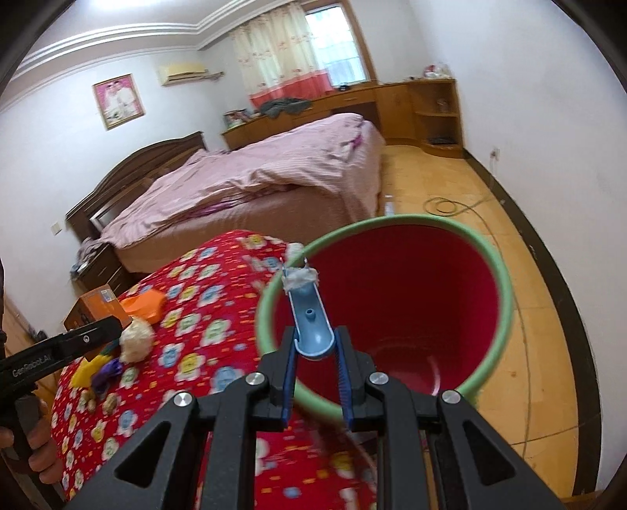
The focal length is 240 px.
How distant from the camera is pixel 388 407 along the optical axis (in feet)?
0.204

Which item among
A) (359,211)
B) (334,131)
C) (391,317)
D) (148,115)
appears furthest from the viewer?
(148,115)

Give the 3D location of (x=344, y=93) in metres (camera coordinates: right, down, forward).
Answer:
(0.368, -2.205, 2.343)

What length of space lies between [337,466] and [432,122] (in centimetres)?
277.4

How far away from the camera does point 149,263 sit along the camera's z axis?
4.549ft

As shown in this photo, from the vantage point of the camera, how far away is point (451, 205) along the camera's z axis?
1.295 meters

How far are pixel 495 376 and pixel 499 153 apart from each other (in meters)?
1.294

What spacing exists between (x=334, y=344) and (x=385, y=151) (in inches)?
112.47

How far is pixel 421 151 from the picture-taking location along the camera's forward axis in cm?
218.7

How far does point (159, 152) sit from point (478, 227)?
10.058ft

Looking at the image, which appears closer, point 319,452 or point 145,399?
point 319,452

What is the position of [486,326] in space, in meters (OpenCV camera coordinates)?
(0.170, 0.053, 0.190)

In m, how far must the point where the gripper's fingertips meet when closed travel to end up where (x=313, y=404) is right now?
0.065

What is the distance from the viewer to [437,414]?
0.061 m

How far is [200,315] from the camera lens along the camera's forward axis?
29.0cm

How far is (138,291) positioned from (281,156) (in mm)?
711

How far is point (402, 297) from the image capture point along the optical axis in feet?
1.142

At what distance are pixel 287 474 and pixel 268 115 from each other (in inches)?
138.82

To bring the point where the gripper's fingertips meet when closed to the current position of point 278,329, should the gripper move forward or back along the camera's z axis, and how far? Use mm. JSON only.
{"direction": "forward", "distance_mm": 102}

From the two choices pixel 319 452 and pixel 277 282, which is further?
pixel 277 282

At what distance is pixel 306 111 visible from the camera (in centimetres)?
261.7

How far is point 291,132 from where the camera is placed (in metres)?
2.002

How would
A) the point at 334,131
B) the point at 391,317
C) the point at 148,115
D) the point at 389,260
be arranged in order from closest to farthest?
the point at 389,260
the point at 391,317
the point at 334,131
the point at 148,115

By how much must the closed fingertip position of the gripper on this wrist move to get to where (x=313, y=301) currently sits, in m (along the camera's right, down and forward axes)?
(-0.002, -0.020, 0.007)

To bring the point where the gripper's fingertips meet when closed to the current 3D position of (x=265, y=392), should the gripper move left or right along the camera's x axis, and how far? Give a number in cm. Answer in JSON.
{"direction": "left", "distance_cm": 1.8}

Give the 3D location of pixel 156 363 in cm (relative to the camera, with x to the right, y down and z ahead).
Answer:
(-20.1, 11.6, 24.4)

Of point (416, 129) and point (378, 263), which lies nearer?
point (378, 263)
